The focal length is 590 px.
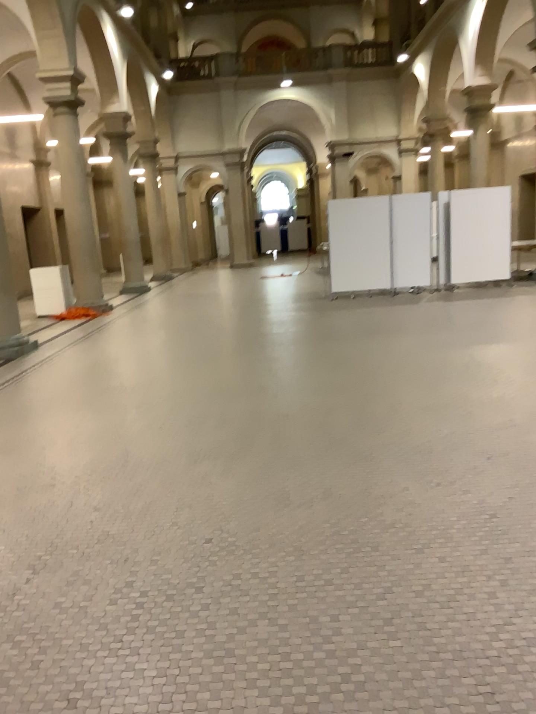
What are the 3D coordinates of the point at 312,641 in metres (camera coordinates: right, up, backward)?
(0.17, -1.06, -2.15)

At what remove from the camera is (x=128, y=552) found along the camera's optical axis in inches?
112

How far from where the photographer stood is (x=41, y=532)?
310 centimetres

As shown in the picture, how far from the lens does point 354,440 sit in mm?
4059

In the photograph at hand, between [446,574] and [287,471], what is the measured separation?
1.32 metres

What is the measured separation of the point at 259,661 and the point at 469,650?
727mm

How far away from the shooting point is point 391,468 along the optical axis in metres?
3.57

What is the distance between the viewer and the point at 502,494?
3.15m

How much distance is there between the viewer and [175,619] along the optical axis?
7.62 ft

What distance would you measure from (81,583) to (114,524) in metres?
0.52

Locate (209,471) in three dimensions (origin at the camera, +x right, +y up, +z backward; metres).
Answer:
(-0.36, -0.76, -3.71)

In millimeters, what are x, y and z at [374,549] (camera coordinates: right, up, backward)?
(491, -917, -2719)

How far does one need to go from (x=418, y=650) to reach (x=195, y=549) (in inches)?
45.3

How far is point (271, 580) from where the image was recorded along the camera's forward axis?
8.32 feet

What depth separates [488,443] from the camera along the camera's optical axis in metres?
3.85

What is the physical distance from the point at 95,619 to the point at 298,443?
1.99 metres

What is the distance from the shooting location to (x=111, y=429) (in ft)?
15.2
